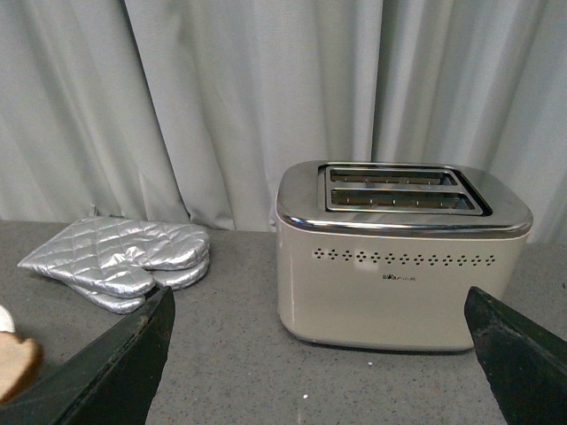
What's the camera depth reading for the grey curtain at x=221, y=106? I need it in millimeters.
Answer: 541
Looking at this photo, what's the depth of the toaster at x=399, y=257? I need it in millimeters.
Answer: 330
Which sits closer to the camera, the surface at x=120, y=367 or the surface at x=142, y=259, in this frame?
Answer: surface at x=120, y=367
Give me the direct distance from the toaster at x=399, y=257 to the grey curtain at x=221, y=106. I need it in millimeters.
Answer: 359
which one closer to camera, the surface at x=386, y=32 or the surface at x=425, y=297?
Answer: surface at x=425, y=297
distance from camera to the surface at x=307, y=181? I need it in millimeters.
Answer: 389
